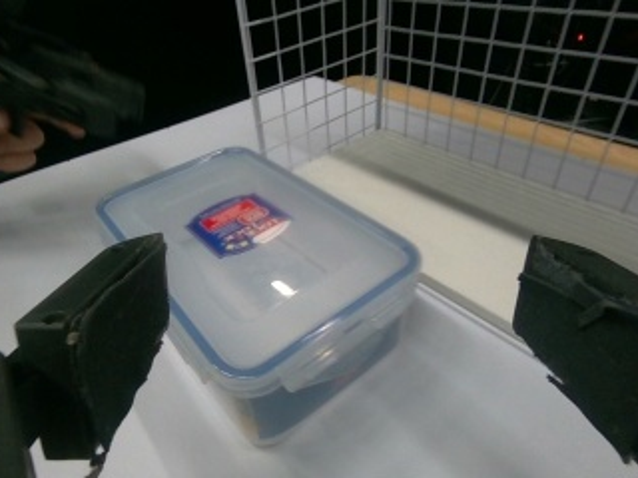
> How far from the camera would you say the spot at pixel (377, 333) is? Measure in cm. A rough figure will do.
23 centimeters
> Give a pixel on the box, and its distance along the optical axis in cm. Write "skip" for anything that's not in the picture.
(262, 269), 22 centimeters
